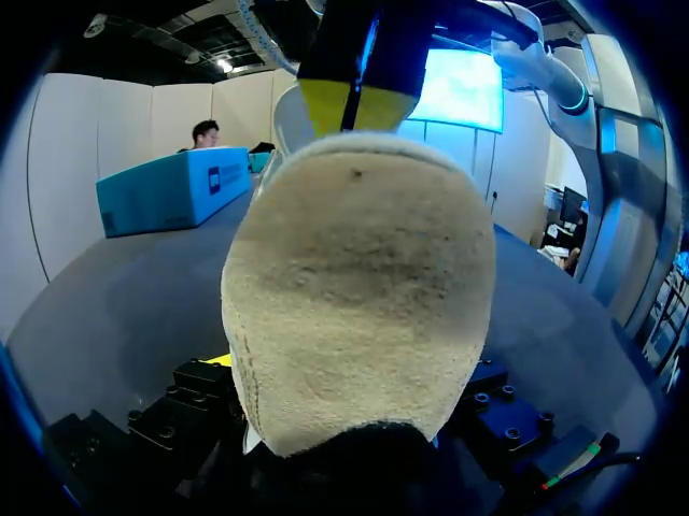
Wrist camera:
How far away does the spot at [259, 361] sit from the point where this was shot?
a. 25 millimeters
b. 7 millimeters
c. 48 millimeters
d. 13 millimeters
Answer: c.
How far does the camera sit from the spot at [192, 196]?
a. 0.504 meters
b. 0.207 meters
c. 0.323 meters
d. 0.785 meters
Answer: c.
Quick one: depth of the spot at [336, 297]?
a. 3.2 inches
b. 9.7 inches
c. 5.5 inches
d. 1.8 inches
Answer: d.
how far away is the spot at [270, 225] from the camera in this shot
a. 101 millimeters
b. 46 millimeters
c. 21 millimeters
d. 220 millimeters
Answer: b.
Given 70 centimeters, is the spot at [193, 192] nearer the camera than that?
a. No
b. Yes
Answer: b.
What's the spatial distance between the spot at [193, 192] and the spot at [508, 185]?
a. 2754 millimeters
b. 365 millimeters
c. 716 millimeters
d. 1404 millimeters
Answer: a.
